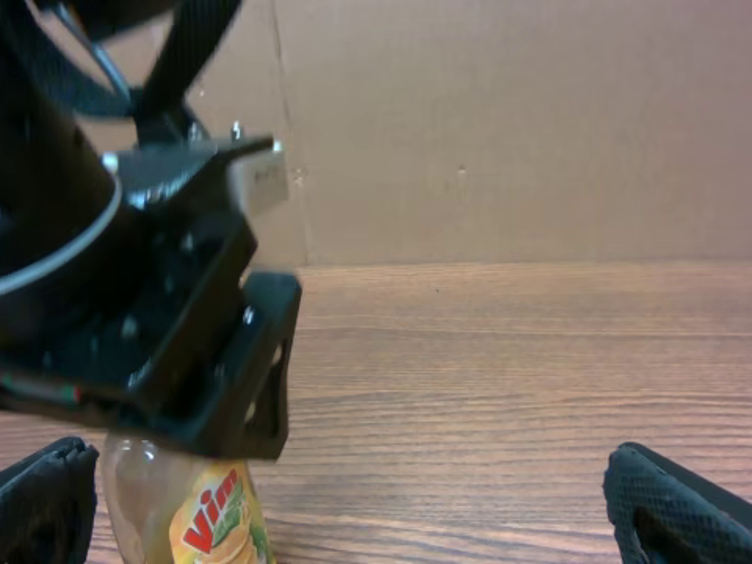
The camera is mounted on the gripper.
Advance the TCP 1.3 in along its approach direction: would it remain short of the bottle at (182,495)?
Yes.

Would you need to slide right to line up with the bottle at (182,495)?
No.

